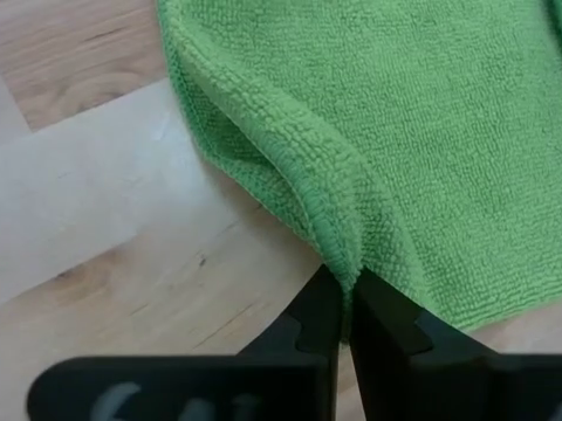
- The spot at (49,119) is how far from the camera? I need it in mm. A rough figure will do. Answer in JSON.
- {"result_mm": 125}
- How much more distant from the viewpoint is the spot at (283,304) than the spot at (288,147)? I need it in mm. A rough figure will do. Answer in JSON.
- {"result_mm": 22}
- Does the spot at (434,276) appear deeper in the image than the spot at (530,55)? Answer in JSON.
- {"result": false}
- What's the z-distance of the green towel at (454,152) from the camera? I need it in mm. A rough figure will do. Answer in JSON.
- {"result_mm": 139}
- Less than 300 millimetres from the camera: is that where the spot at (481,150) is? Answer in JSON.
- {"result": true}
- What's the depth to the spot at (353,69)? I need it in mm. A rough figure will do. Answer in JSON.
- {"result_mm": 137}
